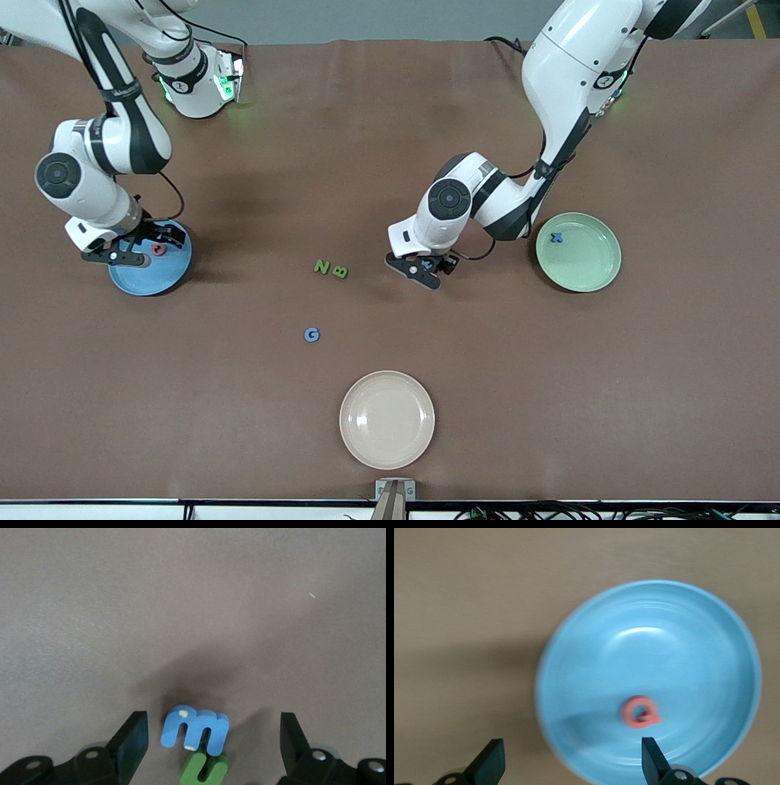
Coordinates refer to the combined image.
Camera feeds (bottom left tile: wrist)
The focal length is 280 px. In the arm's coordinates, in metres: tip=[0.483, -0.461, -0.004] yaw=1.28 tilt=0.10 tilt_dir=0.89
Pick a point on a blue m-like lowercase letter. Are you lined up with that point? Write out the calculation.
Blue m-like lowercase letter: pixel (194, 727)
Going straight down, the gripper lands at: (213, 732)
Gap right in the image ≈ -0.011 m
Gap up in the image ≈ 0.005 m
Image right, in the arm's axes = (cos(yaw), sin(yaw)) = (cos(1.28), sin(1.28)) = (0.287, 0.958)
Image up, in the arm's axes = (-sin(yaw), cos(yaw)) = (-0.958, 0.287)
Move = gap right * image right + gap up * image up = -0.011 * (0.287, 0.958) + 0.005 * (-0.958, 0.287) = (-0.008, -0.009) m
Goal = tip + move = (0.483, -0.461) + (-0.008, -0.009) = (0.475, -0.470) m
Distance to move = sqrt((-0.008)^2 + (-0.009)^2) = 0.012 m
Lined up (within 0.02 m)? 0.012 < 0.02, so yes
